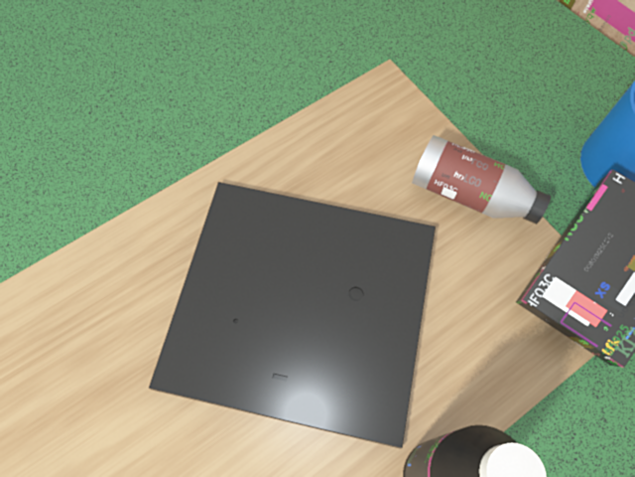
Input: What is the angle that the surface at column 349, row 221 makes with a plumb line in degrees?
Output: 90°
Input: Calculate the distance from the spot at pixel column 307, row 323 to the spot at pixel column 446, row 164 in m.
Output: 0.195 m
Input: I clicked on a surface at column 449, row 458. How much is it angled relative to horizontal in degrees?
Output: 66°
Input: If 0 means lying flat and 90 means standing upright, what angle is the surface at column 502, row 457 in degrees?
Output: 0°
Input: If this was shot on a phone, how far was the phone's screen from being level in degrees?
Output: 24°
